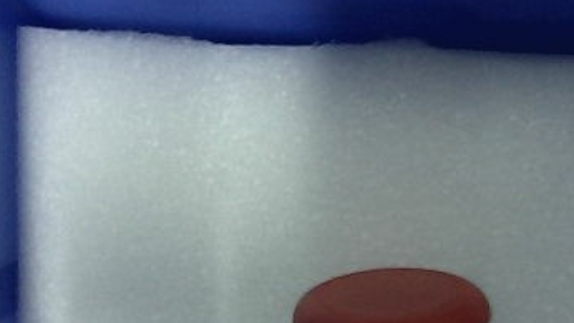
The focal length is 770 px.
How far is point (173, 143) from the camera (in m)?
0.169
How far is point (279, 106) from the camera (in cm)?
16.8
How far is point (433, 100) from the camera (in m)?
0.167
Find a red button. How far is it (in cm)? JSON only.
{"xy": [395, 320], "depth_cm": 14.2}
